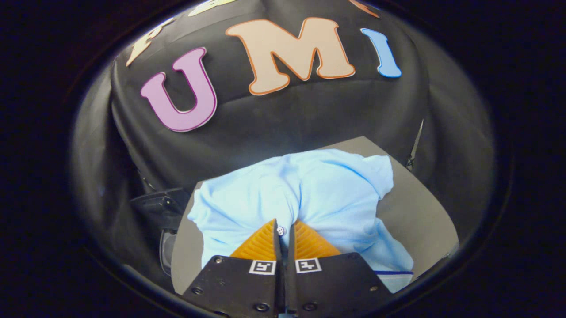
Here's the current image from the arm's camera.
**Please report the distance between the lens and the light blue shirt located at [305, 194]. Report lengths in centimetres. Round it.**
15 cm

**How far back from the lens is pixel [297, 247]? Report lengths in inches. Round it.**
4 in

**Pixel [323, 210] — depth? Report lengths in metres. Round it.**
0.14 m

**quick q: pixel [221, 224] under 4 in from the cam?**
No

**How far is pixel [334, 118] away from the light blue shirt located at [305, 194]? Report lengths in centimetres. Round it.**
38 cm

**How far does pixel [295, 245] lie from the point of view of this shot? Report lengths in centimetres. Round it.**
9 cm

